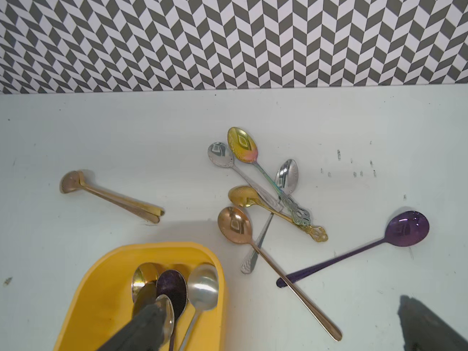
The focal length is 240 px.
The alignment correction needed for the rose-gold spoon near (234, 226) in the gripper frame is 46 millimetres left and 128 millimetres down.
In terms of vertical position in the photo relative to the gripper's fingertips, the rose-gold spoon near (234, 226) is further up.
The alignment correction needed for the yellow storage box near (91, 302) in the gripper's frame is 203 millimetres left and 160 millimetres down.
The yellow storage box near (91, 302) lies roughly 285 millimetres from the fingertips.
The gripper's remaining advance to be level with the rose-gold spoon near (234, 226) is 208 millimetres.
